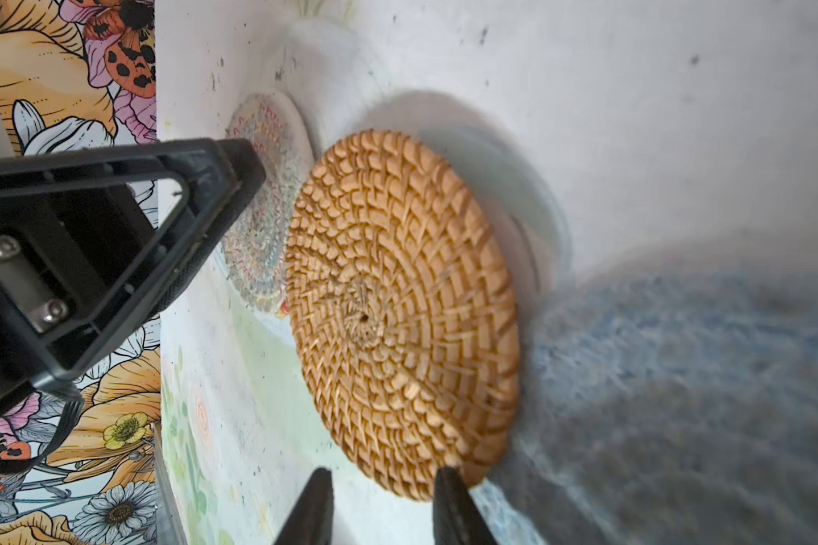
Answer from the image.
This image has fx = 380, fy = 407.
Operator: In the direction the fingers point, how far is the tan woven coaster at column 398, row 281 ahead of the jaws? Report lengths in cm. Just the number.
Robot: 3.7
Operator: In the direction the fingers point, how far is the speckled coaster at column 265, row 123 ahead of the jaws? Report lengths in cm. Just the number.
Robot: 12.7
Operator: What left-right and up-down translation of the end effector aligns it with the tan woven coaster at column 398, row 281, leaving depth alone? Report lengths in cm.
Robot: 0.6 to the right and 3.4 up
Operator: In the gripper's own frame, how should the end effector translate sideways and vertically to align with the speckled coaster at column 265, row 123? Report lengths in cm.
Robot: 5.2 to the left and 6.4 up
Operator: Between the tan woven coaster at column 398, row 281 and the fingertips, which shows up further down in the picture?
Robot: the fingertips
